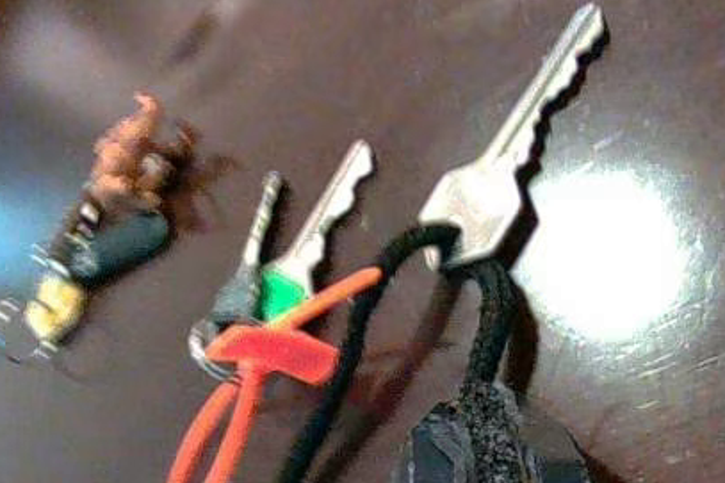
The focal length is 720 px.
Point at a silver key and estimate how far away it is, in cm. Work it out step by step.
Location: (472, 198)
Edge pixels: (460, 226), (601, 14)
Span in pixels = √((601 − 460)² + (226 − 14)²) = 255 px
True span ≈ 4.3 cm
Distance = focal length × true span / span in pixels = 720 × 4.3 / 255 = 12.1 cm
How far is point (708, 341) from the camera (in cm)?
9.7
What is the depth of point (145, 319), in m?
0.18
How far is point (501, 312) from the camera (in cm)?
11.3
